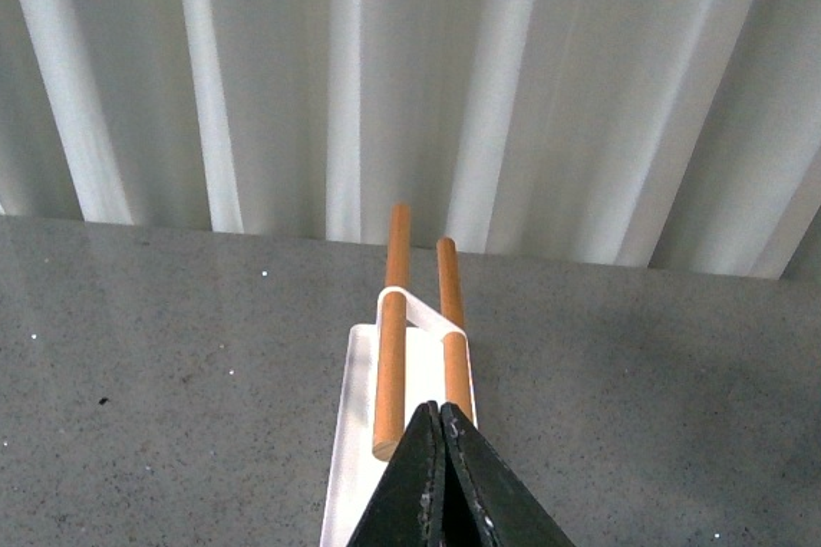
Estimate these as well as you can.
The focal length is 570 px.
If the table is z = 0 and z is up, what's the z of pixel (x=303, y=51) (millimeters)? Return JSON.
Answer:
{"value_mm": 211}
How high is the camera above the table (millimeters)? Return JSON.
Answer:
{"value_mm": 331}
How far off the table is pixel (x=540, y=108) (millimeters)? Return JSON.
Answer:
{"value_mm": 179}
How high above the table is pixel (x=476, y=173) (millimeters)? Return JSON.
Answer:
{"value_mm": 105}
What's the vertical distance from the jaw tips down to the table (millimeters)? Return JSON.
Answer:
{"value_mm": 257}
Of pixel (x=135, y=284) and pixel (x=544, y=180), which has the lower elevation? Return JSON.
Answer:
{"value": "pixel (x=135, y=284)"}
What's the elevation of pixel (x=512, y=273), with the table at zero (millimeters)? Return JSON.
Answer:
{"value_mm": 0}
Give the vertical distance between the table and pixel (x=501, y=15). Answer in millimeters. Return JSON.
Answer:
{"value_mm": 261}
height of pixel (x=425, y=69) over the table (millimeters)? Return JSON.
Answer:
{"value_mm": 206}
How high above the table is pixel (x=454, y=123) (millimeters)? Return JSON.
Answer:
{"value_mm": 153}
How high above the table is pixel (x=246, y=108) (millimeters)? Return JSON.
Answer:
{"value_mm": 157}
